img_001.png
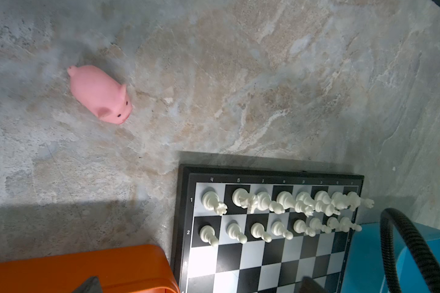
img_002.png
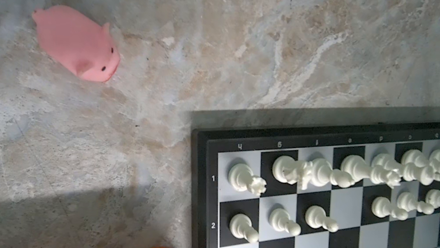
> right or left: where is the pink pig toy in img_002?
left
